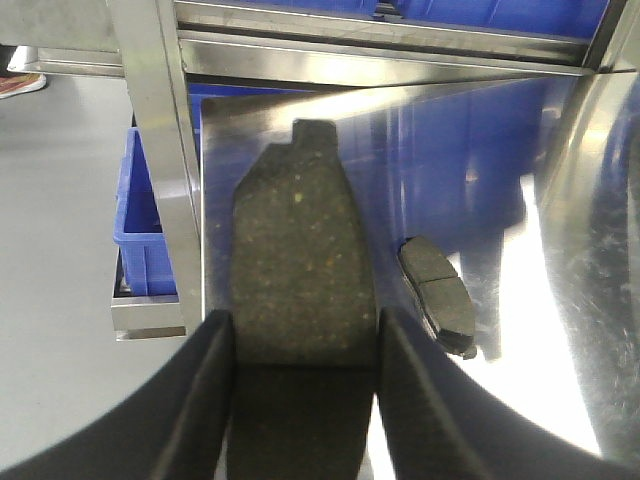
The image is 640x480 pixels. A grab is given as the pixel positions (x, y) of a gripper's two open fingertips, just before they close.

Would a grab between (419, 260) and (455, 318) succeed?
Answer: No

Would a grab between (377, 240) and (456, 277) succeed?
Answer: No

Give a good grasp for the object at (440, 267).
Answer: [[401, 291], [471, 283]]

